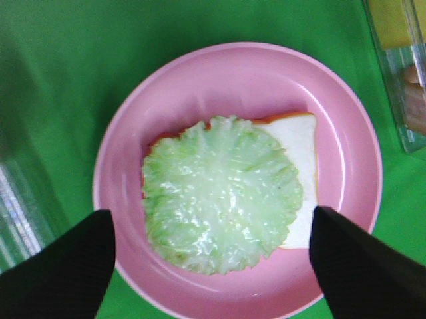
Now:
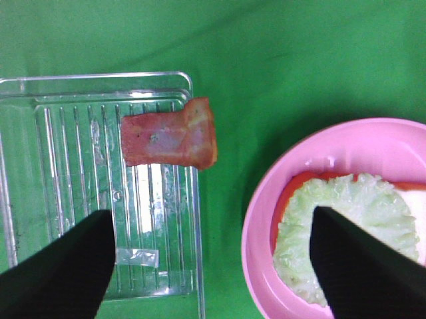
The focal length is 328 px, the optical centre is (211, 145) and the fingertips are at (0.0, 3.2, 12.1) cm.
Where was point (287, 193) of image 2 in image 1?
[142, 164]
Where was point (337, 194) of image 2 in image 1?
[195, 148]
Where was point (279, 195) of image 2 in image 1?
[139, 169]
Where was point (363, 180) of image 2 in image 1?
[216, 125]
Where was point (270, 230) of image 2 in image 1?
[142, 210]
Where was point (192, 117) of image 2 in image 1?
out of view
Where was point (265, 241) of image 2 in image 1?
[141, 224]
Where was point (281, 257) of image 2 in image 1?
[156, 236]
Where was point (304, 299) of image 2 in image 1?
[200, 272]
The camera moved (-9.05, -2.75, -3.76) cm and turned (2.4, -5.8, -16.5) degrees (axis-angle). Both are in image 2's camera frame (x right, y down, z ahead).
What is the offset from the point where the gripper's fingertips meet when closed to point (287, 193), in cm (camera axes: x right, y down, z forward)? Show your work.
In image 1: (142, 164)
Lens distortion: small
With the camera's turn undone = (142, 164) rotated by (-2.4, 5.8, 16.5) degrees = (171, 162)
Shift in x = 171 − 287 = -116 px
Pixels from centre = 171 − 211 = -40 px
Depth = (focal length × move right − pixels from centre × move ahead) / shift = (328 × (-9.05) − (-40) × (-3.76)) / (-116) = (-2968.4 − 150.4) / (-116) = -3118.8 / (-116) = 26.9 cm
Right of the camera = (x − centre x) × depth / focal length = (287 − 211) × 26.9 / 328 = 6.2 cm
Down from the camera = (y − centre y) × depth / focal length = (193 − 145) × 26.9 / 328 = 3.9 cm
Offset = (right, down, depth) − fingertips = (6.2, 3.9, 26.9) − (0.0, 3.2, 12.1) = (6.2, 0.7, 14.8) cm
If I closed now, would that point be between the fingertips? no
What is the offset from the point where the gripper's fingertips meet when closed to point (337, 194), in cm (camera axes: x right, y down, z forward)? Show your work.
In image 1: (195, 148)
Lens distortion: small
With the camera's turn undone = (195, 148) rotated by (-2.4, 5.8, 16.5) degrees = (226, 162)
Shift in x = 226 − 337 = -111 px
Pixels from centre = 226 − 211 = 15 px
Depth = (focal length × move right − pixels from centre × move ahead) / shift = (328 × (-9.05) − 15 × (-3.76)) / (-111) = (-2968.4 − (-56.4)) / (-111) = -2912 / (-111) = 26.2 cm
Right of the camera = (x − centre x) × depth / focal length = (337 − 211) × 26.2 / 328 = 10.1 cm
Down from the camera = (y − centre y) × depth / focal length = (194 − 145) × 26.2 / 328 = 3.9 cm
Offset = (right, down, depth) − fingertips = (10.1, 3.9, 26.2) − (0.0, 3.2, 12.1) = (10.1, 0.7, 14.1) cm
If I closed now, would that point be between the fingertips? no
